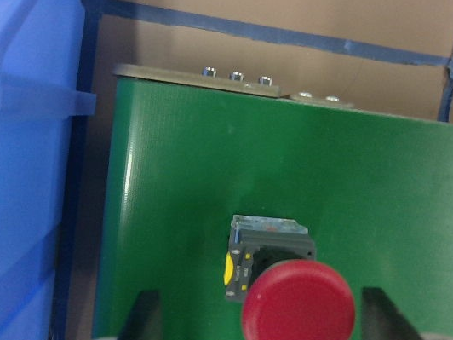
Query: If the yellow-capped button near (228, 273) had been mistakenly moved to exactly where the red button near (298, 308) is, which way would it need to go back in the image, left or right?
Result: Left.
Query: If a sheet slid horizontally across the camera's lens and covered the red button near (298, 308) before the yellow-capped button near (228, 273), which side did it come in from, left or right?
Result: Right.
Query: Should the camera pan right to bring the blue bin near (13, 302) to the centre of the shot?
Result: No.
